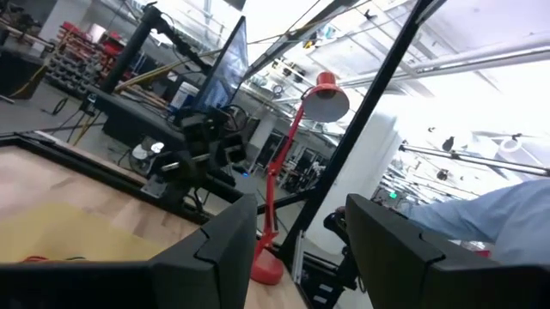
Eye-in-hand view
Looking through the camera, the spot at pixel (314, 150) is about 4.3 m away.
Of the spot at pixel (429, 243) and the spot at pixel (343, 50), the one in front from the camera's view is the spot at pixel (429, 243).
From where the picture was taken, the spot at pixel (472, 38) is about 2.8 m away.
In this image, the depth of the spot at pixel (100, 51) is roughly 3.9 m.
